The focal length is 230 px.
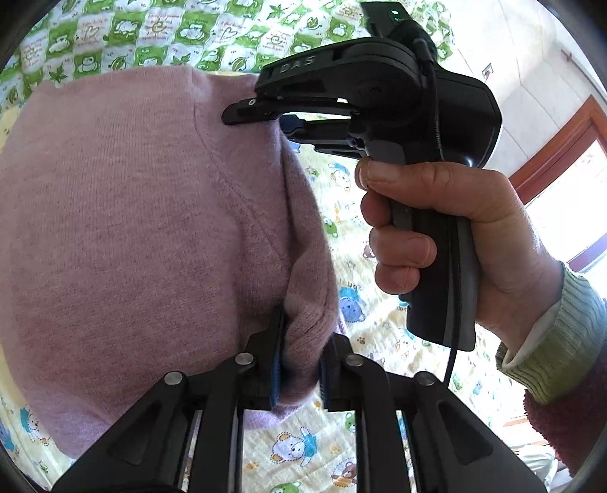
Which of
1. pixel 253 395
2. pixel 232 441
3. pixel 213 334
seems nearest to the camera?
pixel 232 441

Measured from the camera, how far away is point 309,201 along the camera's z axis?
12.2 centimetres

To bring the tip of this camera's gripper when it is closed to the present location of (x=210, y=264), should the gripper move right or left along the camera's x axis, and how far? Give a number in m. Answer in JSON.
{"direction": "left", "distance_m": 0.040}

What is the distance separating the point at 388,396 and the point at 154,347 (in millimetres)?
93

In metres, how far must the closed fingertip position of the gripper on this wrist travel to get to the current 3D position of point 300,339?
0.046

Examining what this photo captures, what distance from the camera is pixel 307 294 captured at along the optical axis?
99mm

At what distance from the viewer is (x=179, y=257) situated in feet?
0.309

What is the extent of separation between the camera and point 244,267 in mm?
108

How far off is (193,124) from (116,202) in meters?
0.064

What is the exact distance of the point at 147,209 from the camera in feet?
0.292

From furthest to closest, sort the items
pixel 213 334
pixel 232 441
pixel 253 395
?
1. pixel 213 334
2. pixel 253 395
3. pixel 232 441

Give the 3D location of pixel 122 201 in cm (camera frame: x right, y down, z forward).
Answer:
(-8.1, -2.4, 8.2)

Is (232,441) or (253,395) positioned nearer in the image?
(232,441)

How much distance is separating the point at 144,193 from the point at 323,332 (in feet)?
0.330

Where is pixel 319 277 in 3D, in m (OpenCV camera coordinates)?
(0.009, 0.011, 0.102)

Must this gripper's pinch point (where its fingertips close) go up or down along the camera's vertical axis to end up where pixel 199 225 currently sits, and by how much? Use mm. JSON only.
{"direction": "up", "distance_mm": 48}

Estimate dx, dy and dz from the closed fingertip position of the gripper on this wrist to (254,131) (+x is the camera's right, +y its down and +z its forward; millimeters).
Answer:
(-29, -113, 1)

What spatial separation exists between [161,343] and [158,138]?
0.332ft

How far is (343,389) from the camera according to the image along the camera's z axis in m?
0.066

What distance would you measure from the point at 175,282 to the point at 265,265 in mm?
43

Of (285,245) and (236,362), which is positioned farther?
(285,245)

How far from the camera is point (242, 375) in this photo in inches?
2.65

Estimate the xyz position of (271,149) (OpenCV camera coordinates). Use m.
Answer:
(-0.017, -0.063, 0.130)

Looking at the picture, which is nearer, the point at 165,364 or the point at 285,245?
the point at 165,364

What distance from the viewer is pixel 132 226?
8.4 centimetres

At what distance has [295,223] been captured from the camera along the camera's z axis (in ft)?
0.391

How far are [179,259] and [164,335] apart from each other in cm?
3.5
